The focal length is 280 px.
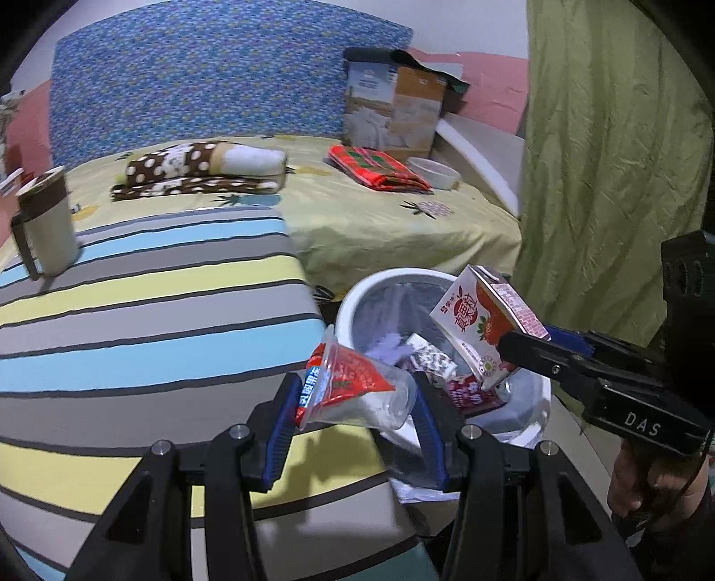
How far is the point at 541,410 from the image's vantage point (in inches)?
8.11

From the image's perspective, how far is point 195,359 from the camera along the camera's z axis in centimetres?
19.2

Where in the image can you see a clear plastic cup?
(358, 396)

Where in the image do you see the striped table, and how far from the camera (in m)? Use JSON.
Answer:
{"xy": [134, 313], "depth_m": 0.205}

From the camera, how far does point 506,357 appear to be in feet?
0.44

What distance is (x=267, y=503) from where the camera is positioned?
0.13 metres

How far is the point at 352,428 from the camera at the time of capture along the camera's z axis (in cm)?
18.1

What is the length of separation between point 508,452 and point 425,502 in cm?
20.7

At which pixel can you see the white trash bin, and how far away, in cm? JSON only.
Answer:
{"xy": [353, 304], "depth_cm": 26.6}

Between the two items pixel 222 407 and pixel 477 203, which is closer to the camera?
pixel 222 407

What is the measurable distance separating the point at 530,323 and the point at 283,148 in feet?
3.90

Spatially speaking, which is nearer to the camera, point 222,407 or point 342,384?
point 342,384

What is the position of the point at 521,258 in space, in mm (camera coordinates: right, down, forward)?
(583, -173, 819)

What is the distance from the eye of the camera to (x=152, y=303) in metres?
0.22

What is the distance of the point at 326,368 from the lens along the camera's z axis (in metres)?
0.11

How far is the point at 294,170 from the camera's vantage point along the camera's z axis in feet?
2.63

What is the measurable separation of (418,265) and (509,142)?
712mm

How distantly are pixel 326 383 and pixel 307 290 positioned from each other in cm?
18.4

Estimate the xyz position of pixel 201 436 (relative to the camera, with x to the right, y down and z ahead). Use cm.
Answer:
(-10.2, 8.6, 14.9)

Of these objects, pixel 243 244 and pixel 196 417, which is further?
pixel 243 244
